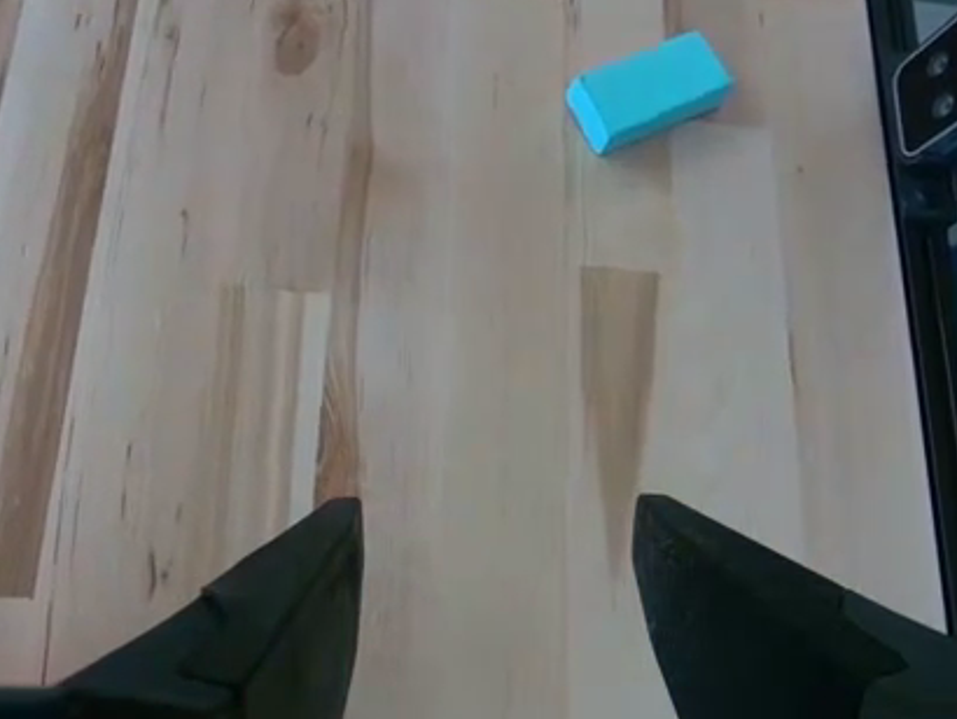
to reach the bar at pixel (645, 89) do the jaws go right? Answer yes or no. yes
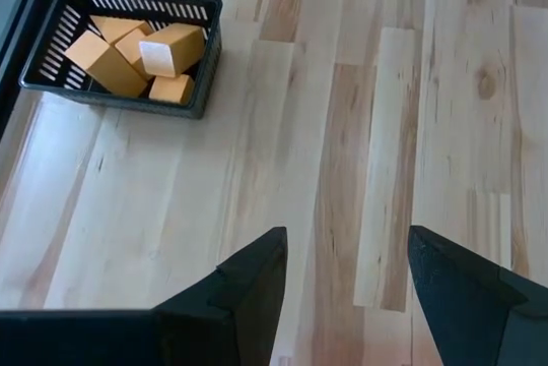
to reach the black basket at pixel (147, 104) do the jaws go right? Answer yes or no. no
